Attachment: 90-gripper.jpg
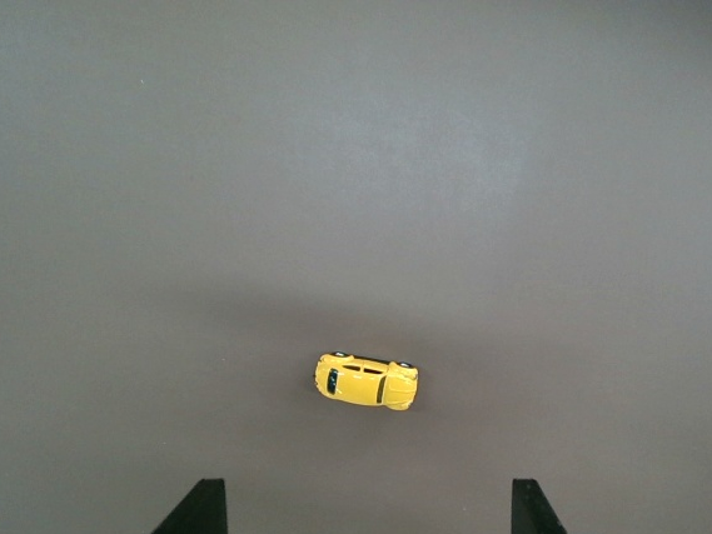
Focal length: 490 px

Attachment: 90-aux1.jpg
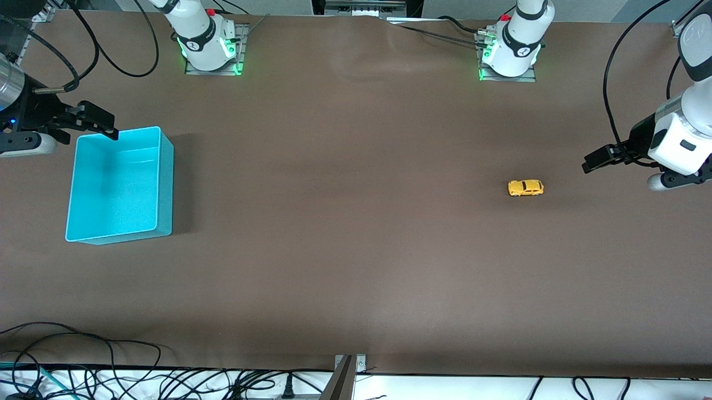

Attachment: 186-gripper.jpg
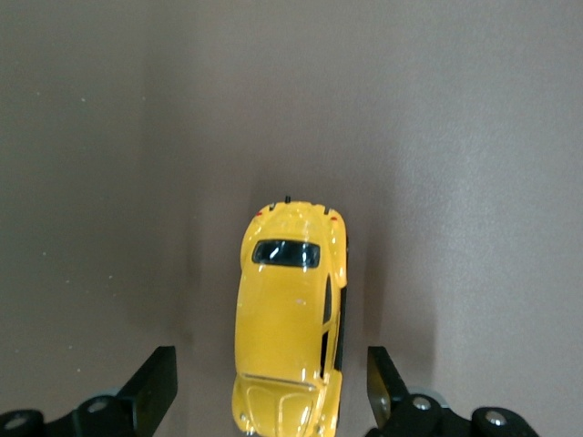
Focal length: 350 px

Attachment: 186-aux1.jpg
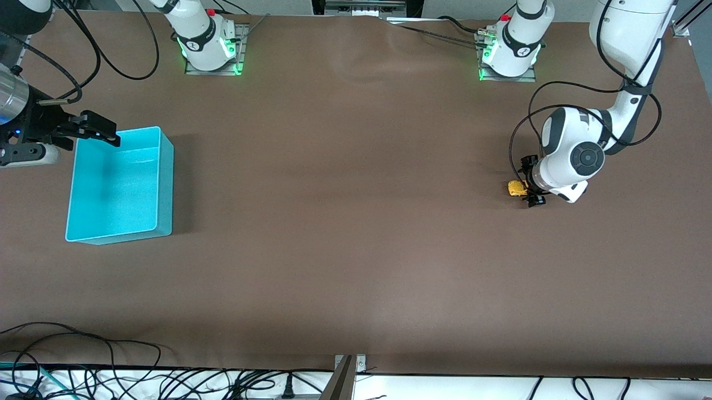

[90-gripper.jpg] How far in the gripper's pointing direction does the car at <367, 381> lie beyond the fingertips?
31.5 cm.
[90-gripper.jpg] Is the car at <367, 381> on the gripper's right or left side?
Left.
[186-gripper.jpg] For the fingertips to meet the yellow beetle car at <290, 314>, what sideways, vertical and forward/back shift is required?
Right by 0.9 cm / up by 3.1 cm / back by 3.1 cm.
